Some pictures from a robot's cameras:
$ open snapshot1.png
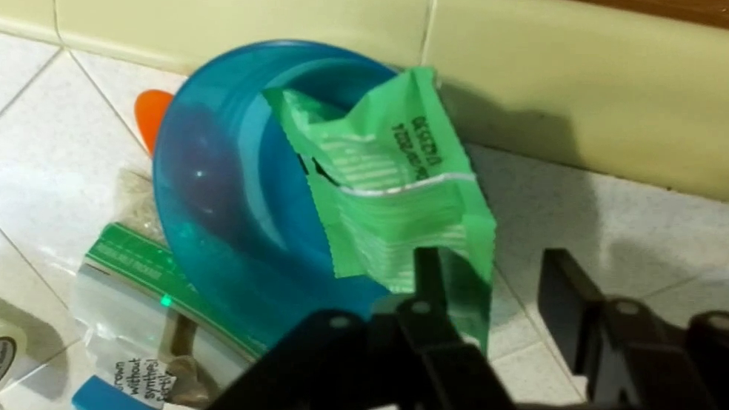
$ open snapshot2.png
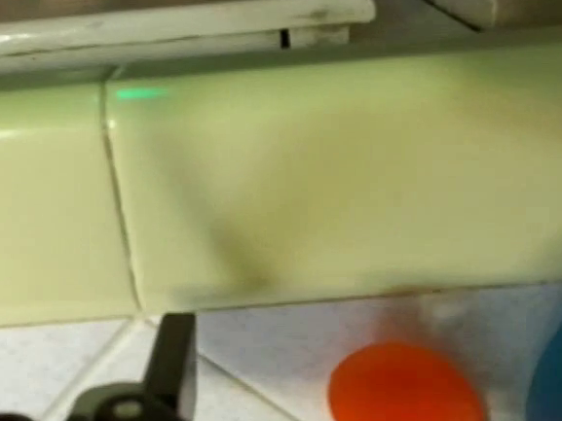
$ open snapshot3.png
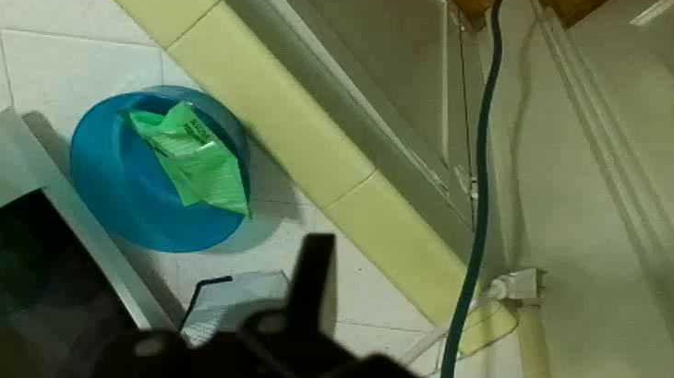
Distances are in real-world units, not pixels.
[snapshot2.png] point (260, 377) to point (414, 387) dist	1.5in.
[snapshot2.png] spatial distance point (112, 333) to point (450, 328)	3.3in.
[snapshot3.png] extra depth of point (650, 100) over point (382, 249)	14.5in.
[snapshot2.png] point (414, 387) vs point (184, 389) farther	Point (414, 387).
